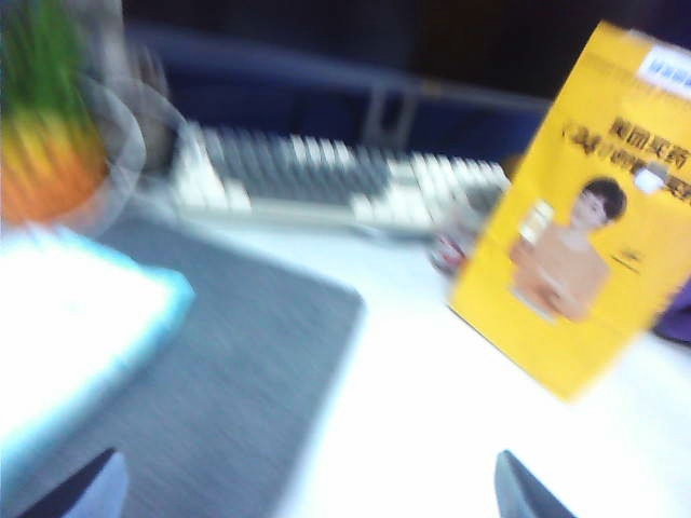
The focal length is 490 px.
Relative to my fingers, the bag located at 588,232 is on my right.
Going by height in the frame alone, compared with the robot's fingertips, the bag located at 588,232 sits higher.
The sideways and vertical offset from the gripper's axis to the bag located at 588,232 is 0.191 metres right and 0.089 metres down.
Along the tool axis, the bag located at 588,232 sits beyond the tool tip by 0.286 metres.
